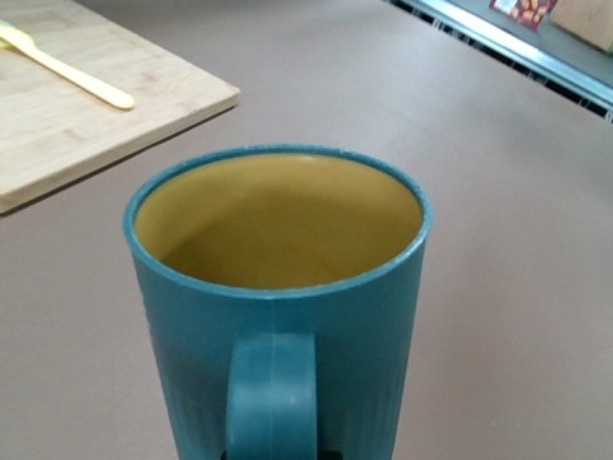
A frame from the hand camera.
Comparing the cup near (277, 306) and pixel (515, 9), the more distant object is pixel (515, 9).
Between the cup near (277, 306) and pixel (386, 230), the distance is 6.2 centimetres.
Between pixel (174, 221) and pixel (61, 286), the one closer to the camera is pixel (174, 221).
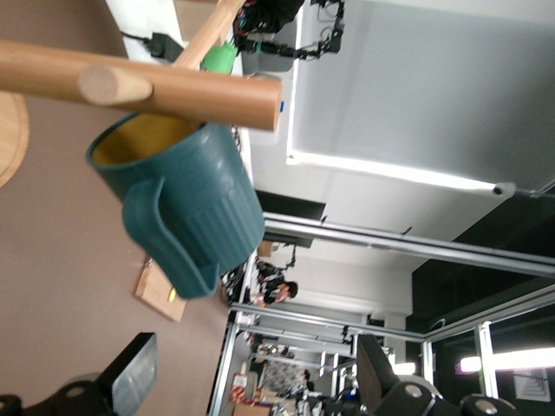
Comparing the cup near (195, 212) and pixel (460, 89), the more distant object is pixel (460, 89).
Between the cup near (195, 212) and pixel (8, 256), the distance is 32.1 centimetres.
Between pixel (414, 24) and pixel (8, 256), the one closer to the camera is pixel (8, 256).
